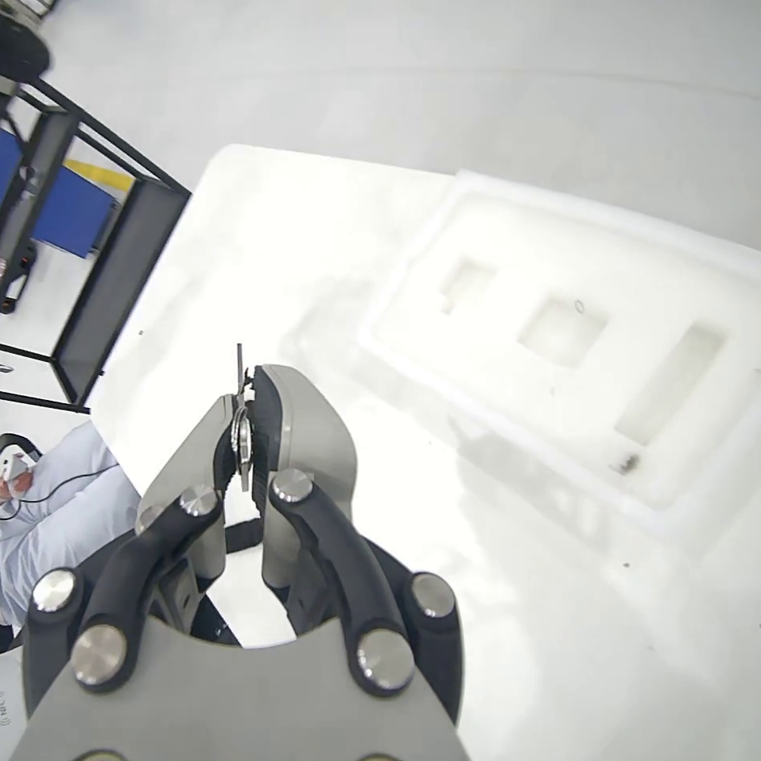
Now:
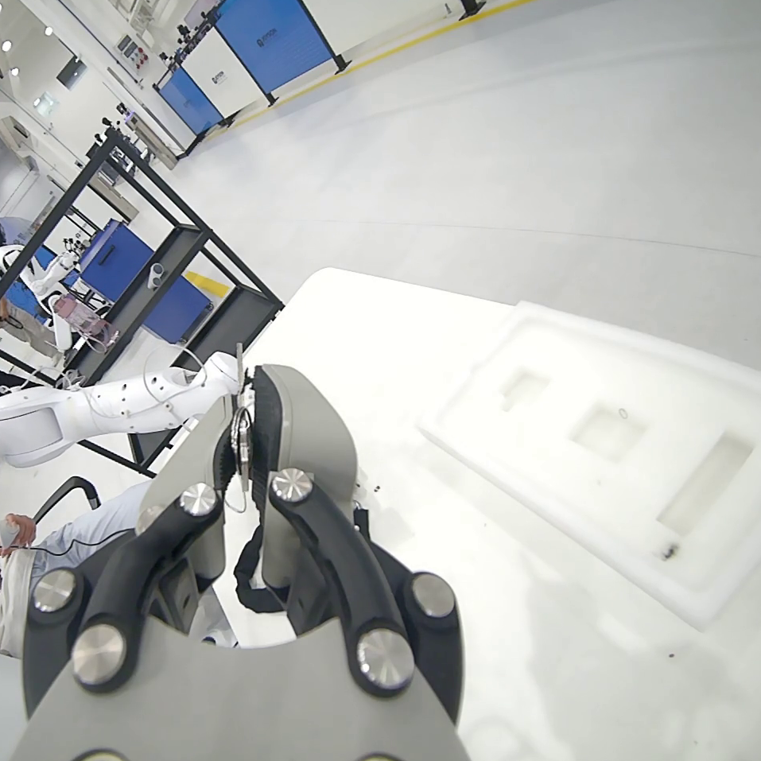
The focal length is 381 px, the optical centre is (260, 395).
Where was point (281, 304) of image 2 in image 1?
[188, 194]
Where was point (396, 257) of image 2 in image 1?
[317, 116]
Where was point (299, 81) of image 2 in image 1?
out of view
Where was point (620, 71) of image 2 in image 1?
out of view
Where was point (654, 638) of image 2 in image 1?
[607, 550]
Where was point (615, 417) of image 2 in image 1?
[570, 312]
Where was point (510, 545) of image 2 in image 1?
[457, 463]
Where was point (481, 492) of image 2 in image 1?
[424, 408]
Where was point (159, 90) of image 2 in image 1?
out of view
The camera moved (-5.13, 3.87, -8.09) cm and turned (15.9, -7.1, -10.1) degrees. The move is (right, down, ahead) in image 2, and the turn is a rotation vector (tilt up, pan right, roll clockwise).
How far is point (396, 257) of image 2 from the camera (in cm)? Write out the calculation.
Same point in image 1: (317, 116)
Lens distortion: too large to triangulate
Depth by eye ≈ 165.3 cm
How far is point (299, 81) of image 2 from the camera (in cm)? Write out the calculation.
Same point in image 1: out of view, so can't triangulate
Depth by eye ≈ 398.1 cm
